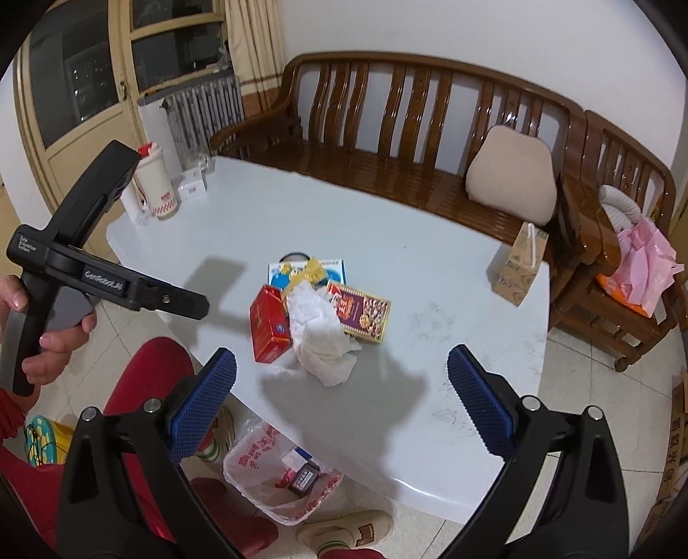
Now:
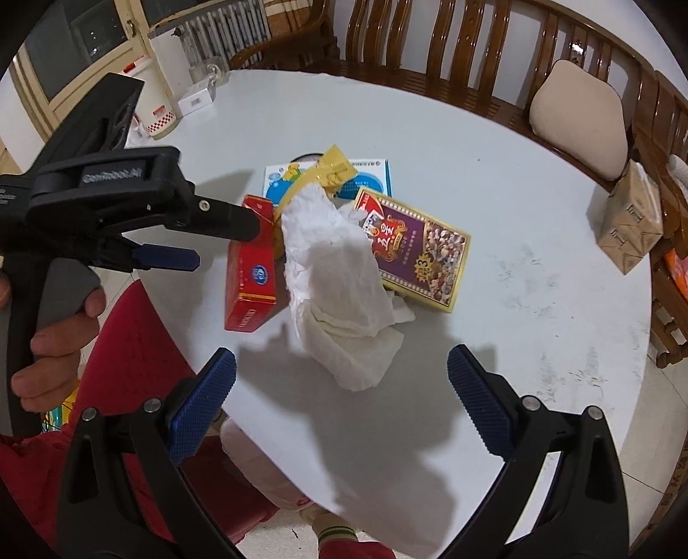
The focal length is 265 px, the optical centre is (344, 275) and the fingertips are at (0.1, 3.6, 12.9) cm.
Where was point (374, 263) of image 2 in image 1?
[338, 320]
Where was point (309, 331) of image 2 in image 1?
[306, 356]
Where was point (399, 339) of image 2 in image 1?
[354, 359]
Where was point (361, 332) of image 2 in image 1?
[334, 356]
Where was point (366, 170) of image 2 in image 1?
[330, 267]
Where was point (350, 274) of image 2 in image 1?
[326, 327]
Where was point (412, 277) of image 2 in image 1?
[358, 326]
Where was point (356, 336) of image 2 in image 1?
[331, 358]
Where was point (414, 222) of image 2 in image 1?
[358, 297]
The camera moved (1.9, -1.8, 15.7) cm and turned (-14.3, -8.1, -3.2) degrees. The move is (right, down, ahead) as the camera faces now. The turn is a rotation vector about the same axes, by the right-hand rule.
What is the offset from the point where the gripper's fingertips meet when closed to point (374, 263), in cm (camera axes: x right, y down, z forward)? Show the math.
Match in image 1: (338, 320)
Lens distortion: small
Corrected for the turn = (338, 320) rotated by (14.3, 8.1, 3.2) degrees = (375, 254)
Disparity in y = 254 - 263 = -9 px, too small to triangulate
Depth ≈ 15.9 cm
Right of the camera = (x - centre x) × depth / focal length = (374 - 344) × 15.9 / 265 = 1.8 cm
Down from the camera = (y - centre y) × depth / focal length = (263 - 275) × 15.9 / 265 = -0.7 cm
Offset = (right, down, depth) - fingertips = (1.8, -0.7, 15.9) - (0.1, 3.6, 12.9) = (1.7, -4.3, 3.0) cm
Would closing now pinch that exact spot? no
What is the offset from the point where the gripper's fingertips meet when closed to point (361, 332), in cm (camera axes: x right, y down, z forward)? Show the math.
Match in image 1: (334, 356)
Lens distortion: small
Corrected for the turn = (334, 356) rotated by (14.3, 8.1, 3.2) degrees = (369, 288)
Disparity in y = 288 - 332 = -44 px
Pixels from centre = 288 - 275 = 13 px
Depth = (focal length × move down - pixels from centre × move ahead) / disparity = (265 × (-1.8) - 13 × 15.7) / (-44) = (-477 - 204.1) / (-44) = -681.1 / (-44) = 15.5 cm
Right of the camera = (x - centre x) × depth / focal length = (361 - 344) × 15.5 / 265 = 1.0 cm
Down from the camera = (y - centre y) × depth / focal length = (332 - 275) × 15.5 / 265 = 3.3 cm
Offset = (right, down, depth) - fingertips = (1.0, 3.3, 15.5) - (0.1, 3.6, 12.9) = (0.9, -0.3, 2.6) cm
Would closing now pinch that exact spot? no
